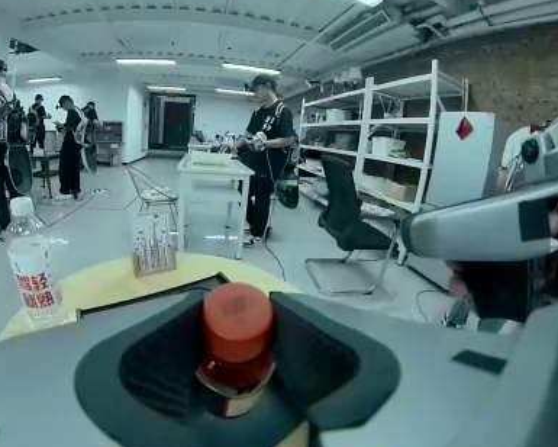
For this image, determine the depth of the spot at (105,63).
9.9 ft
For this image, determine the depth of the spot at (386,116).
7.7 ft
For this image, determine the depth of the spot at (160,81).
12.8 ft
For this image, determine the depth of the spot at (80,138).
6.9 ft
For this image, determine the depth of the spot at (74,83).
10.1 ft
